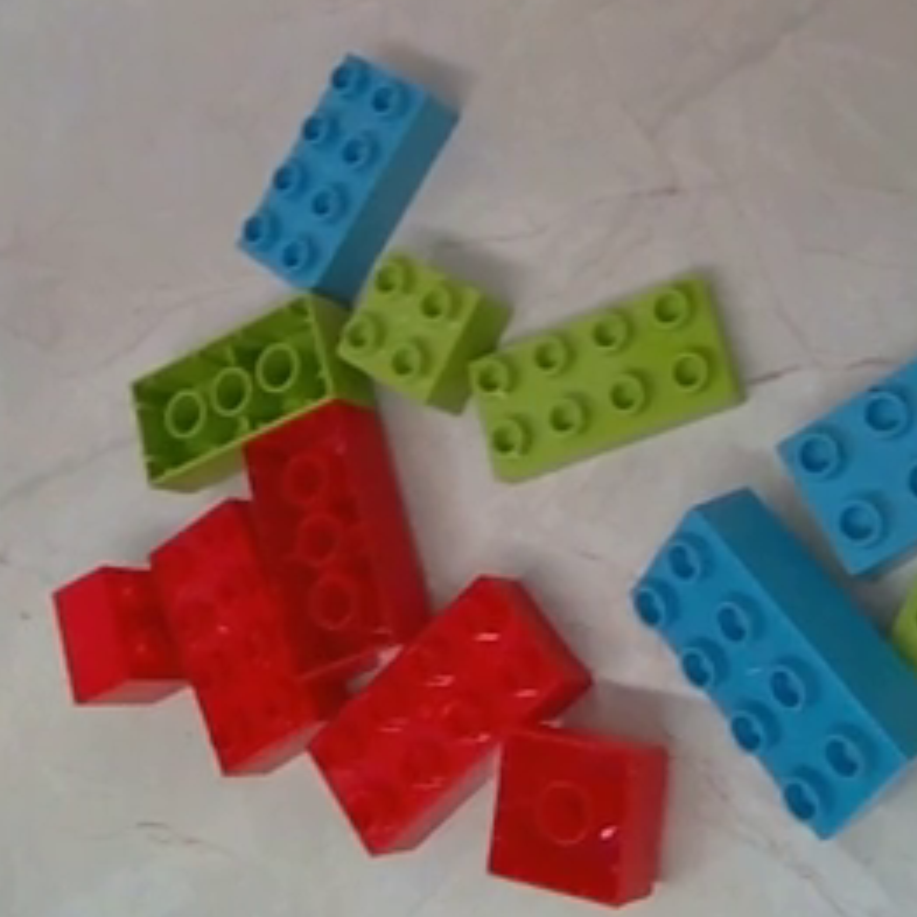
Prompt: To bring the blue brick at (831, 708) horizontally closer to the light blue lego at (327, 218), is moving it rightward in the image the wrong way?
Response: yes

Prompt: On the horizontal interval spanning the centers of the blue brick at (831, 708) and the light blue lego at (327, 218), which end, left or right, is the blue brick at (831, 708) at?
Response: right

